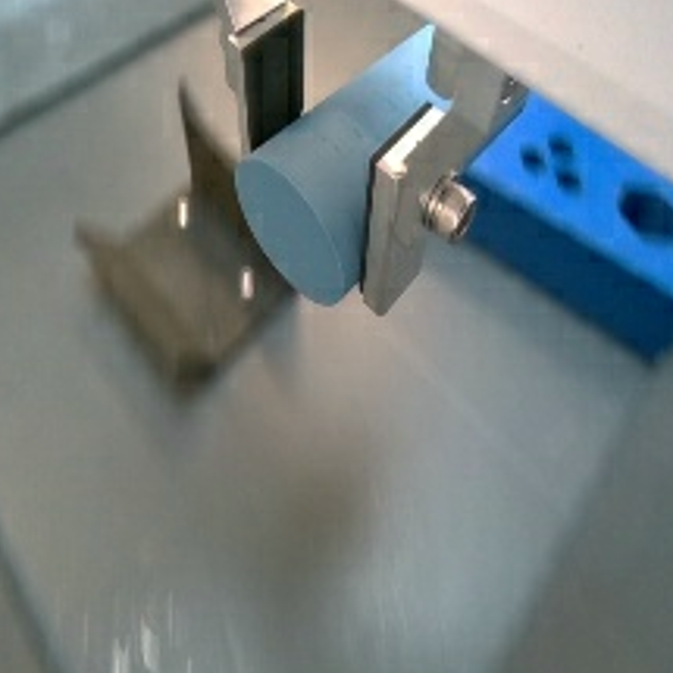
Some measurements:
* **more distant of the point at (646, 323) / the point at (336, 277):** point at (646, 323)
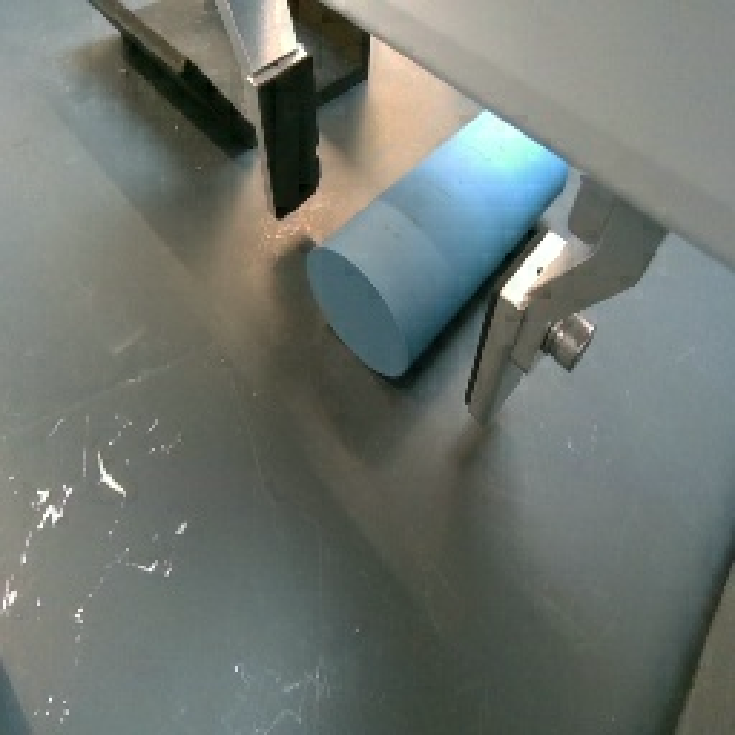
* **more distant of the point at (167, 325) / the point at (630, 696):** point at (167, 325)
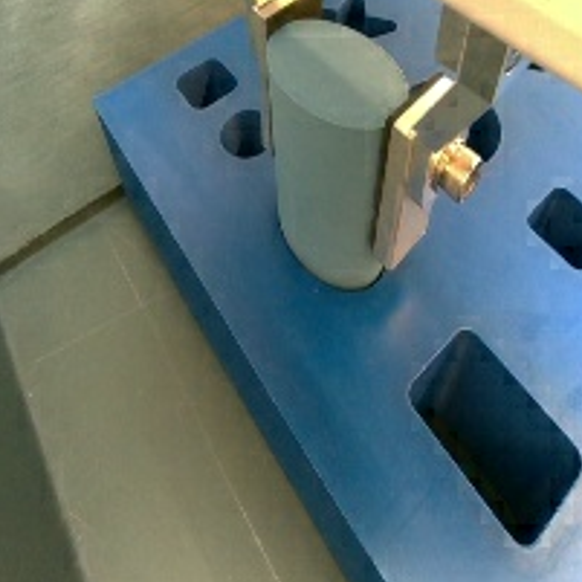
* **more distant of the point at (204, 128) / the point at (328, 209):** point at (204, 128)
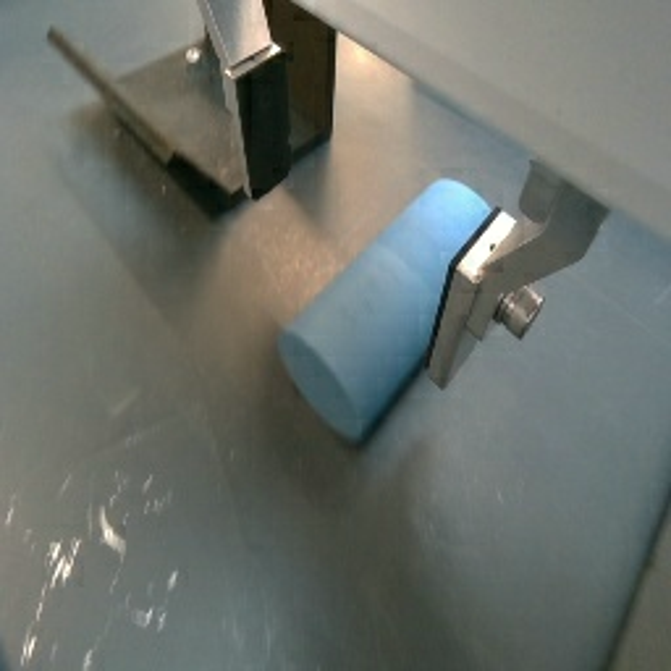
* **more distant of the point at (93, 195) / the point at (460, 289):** point at (93, 195)
